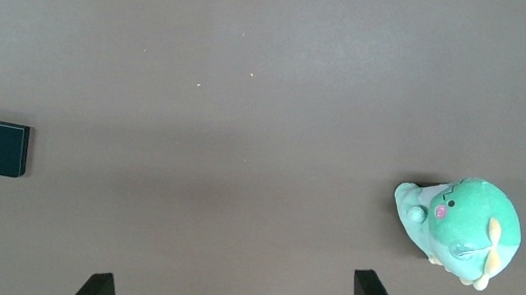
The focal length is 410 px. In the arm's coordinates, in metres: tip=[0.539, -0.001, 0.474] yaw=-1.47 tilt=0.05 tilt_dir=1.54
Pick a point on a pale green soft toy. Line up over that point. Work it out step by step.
Pale green soft toy: pixel (463, 224)
Spot straight below the gripper: (266, 135)
Error right in the picture ≈ 0.234 m
Error up in the picture ≈ -0.087 m
Picture right, in the arm's axes = (cos(yaw), sin(yaw)) = (cos(-1.47), sin(-1.47)) = (0.101, -0.995)
Picture up, in the arm's axes = (-sin(yaw), cos(yaw)) = (0.995, 0.101)
Move = error right × picture right + error up × picture up = 0.234 × (0.101, -0.995) + (-0.087) × (0.995, 0.101) = (-0.063, -0.242) m
New position = tip + move = (0.539, -0.001) + (-0.063, -0.242) = (0.476, -0.243) m
Length of the move = √((-0.063)² + (-0.242)²) = 0.250 m
Lined up already (within 0.02 m)? 0.250 ≥ 0.02, so no
